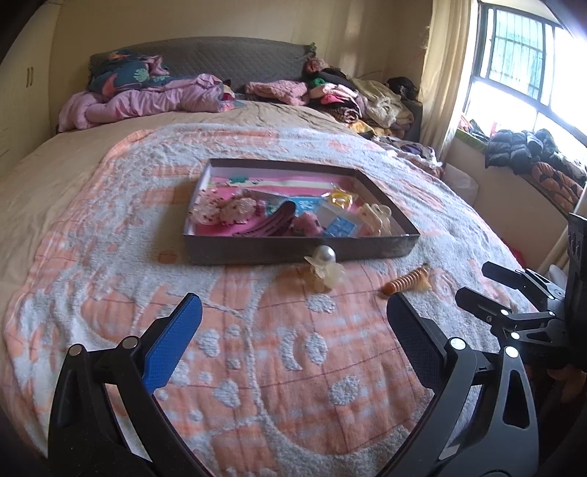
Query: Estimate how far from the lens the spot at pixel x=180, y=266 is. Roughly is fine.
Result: 22 centimetres
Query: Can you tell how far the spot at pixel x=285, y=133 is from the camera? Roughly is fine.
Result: 71 centimetres
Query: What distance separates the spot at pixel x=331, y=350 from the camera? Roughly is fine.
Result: 18 centimetres
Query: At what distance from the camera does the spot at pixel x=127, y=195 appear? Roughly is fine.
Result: 31 centimetres
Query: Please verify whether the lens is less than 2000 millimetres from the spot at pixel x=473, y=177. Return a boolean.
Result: true
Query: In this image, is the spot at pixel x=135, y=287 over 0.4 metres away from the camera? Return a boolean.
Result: false
